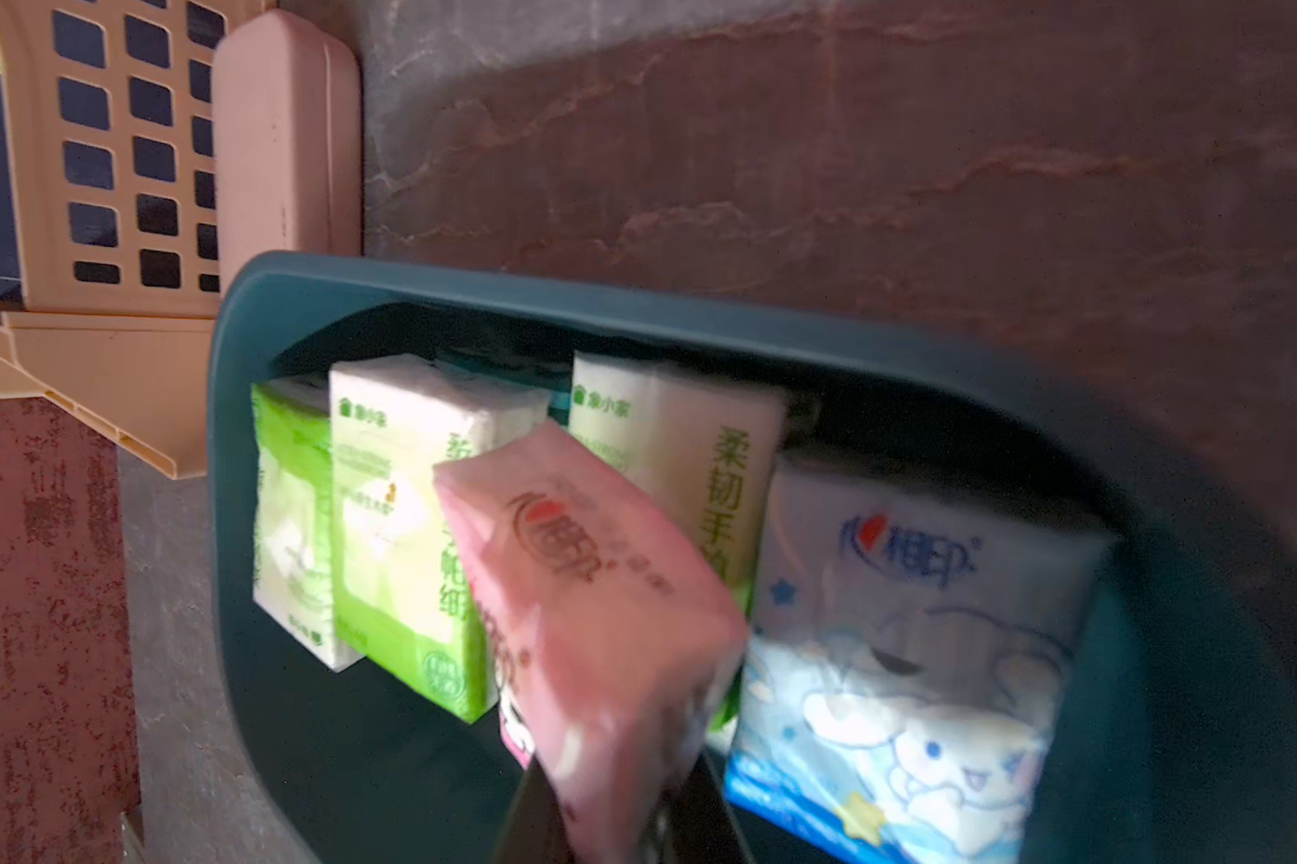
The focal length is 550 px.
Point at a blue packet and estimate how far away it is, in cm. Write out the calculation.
Pixel: (904, 689)
Edges: (840, 858), (952, 477)
Span in pixels = √((952 − 840)² + (858 − 477)²) = 397 px
Actual span ≈ 7.3 cm
Distance from the camera = focal length × actual span / span in pixels = 550 × 7.3 / 397 = 10.1 cm
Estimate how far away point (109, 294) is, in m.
0.224
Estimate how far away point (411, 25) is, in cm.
20.2
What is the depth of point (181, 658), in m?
0.418
